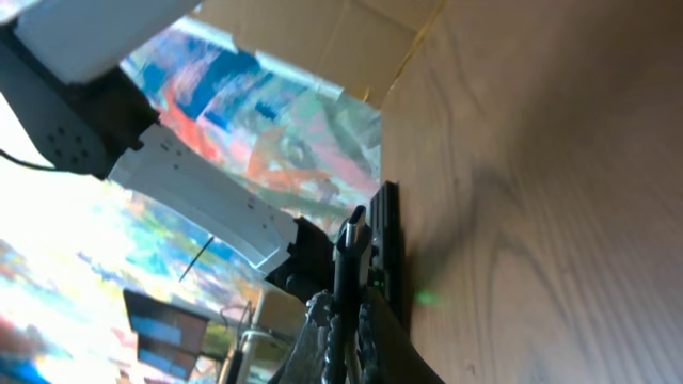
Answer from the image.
closest between the point at x=77, y=260 and the point at x=678, y=108 ... the point at x=678, y=108
the point at x=192, y=363 to the point at x=664, y=172 depth separation ... 185.2 cm
the point at x=470, y=291 camera depth ... 33.0 cm
the point at x=65, y=15 depth ... 24.6 cm
d(the point at x=377, y=328, the point at x=678, y=108) ... 25.6 cm
